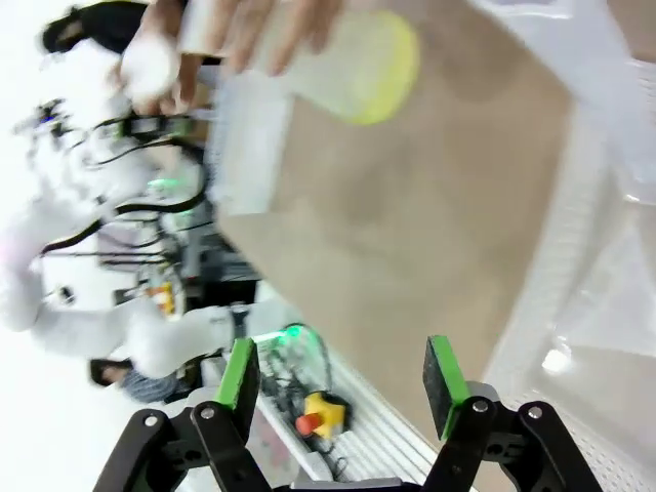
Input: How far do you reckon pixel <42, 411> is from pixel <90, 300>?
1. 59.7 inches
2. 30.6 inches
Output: 1. 59.7 inches
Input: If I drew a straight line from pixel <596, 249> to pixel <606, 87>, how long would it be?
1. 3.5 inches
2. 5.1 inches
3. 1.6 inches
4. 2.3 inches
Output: 2. 5.1 inches
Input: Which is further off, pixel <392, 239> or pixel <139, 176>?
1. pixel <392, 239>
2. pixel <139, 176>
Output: 2. pixel <139, 176>
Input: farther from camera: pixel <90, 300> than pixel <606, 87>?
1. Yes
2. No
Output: 1. Yes
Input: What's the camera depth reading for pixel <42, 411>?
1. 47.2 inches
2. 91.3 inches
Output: 2. 91.3 inches
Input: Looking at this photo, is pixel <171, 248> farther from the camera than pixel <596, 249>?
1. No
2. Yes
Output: 2. Yes
